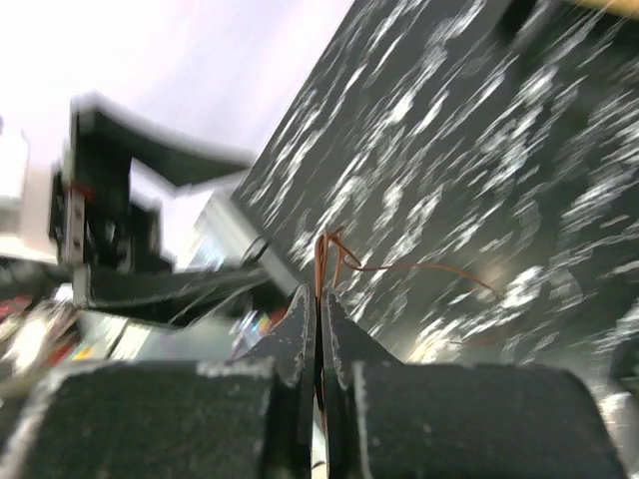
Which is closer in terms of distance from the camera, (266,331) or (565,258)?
(565,258)

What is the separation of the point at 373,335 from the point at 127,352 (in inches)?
27.26

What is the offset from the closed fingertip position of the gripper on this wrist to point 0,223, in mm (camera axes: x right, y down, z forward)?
(-154, -29, 37)

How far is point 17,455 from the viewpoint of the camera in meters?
0.03

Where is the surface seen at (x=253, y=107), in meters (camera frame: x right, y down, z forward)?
(-0.143, -0.277, 0.792)

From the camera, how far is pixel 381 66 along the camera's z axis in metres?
0.64

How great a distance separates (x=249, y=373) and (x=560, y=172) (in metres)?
0.50

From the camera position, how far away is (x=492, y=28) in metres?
0.53

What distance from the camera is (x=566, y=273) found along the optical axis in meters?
0.42

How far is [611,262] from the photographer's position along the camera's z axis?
1.299 ft

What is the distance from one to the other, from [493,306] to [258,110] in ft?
1.95

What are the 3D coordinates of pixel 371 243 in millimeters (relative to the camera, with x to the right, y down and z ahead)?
(72, 0, 580)

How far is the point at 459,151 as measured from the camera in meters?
0.52

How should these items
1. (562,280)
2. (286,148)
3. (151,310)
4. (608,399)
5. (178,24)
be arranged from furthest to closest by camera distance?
1. (286,148)
2. (178,24)
3. (562,280)
4. (608,399)
5. (151,310)

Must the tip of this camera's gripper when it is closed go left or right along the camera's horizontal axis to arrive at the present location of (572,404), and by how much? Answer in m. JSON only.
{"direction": "right", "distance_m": 0.022}

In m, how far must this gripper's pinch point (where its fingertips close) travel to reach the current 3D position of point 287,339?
0.06

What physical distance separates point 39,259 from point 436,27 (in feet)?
1.96

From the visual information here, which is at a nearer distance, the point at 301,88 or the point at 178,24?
the point at 178,24

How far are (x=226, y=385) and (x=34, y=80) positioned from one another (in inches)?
28.43

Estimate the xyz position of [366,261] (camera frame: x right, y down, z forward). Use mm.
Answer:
(64, 27, 578)

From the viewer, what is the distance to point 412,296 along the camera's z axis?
1.715 feet

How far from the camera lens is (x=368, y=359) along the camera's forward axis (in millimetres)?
80

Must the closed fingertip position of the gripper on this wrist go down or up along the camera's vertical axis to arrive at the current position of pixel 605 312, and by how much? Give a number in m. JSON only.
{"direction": "down", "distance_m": 0.050}

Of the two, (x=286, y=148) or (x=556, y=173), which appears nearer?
(x=556, y=173)

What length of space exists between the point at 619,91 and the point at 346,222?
0.37 m

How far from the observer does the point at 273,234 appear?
2.351 ft

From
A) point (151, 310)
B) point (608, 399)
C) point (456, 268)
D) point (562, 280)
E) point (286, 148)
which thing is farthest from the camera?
point (286, 148)
